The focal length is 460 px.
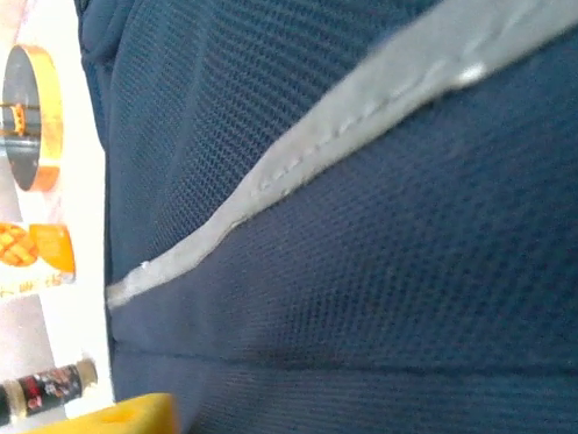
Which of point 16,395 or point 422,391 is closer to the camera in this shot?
point 422,391

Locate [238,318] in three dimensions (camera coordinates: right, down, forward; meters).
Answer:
(-0.010, 0.021, 0.092)

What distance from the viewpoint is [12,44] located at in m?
0.56

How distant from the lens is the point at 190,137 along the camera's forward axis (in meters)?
0.10

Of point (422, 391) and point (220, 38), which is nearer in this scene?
point (422, 391)

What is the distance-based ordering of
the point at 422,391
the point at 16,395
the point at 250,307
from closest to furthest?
1. the point at 422,391
2. the point at 250,307
3. the point at 16,395

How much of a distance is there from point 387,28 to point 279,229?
36 millimetres

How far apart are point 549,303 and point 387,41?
0.04 meters

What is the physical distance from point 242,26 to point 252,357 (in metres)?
0.06

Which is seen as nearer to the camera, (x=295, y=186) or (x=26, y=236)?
(x=295, y=186)

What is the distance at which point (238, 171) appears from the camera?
0.09 meters

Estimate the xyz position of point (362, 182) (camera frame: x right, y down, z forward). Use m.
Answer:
(0.010, -0.005, 0.065)

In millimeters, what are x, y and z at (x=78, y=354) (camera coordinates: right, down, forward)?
(-227, 148, 479)

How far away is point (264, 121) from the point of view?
8.2cm

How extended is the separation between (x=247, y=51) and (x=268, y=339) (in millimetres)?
52

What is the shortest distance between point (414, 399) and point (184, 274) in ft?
0.23

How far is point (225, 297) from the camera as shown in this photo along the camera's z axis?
9.6cm

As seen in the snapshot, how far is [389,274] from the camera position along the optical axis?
0.06m

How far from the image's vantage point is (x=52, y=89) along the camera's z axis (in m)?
0.45

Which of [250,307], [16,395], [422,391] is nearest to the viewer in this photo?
[422,391]

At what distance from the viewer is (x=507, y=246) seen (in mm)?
51

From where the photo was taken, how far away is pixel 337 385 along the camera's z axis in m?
0.07
